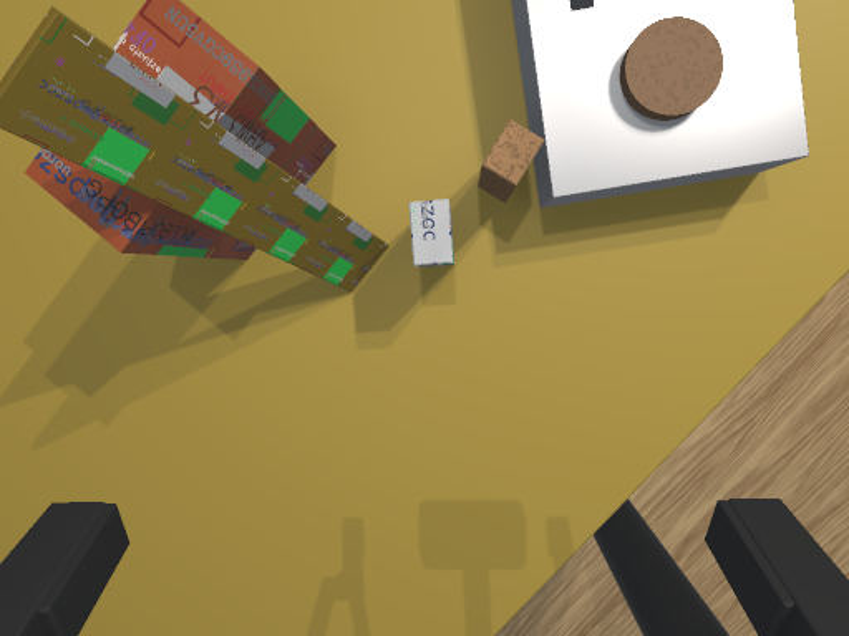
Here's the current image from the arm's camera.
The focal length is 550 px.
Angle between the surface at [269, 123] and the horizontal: 90°
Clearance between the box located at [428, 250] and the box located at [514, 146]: 24 millimetres
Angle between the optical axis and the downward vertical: 6°
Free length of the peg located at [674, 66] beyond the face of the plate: 11 millimetres
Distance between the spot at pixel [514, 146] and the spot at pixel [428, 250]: 69 millimetres
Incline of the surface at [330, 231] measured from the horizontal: 65°
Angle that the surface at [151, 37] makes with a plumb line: 90°
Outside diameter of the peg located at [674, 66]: 50 millimetres
